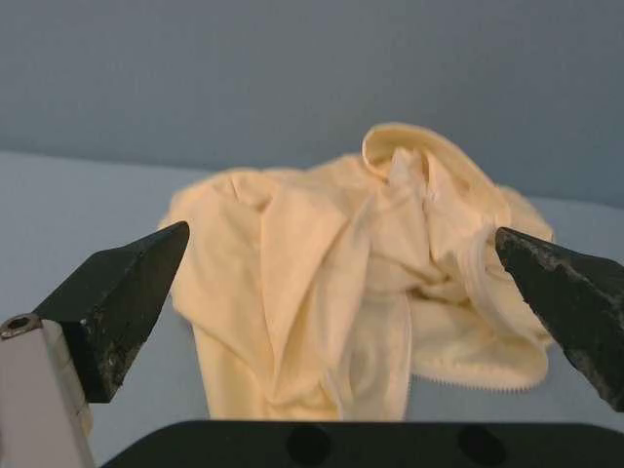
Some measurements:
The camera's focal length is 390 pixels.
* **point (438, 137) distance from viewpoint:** 0.378 m
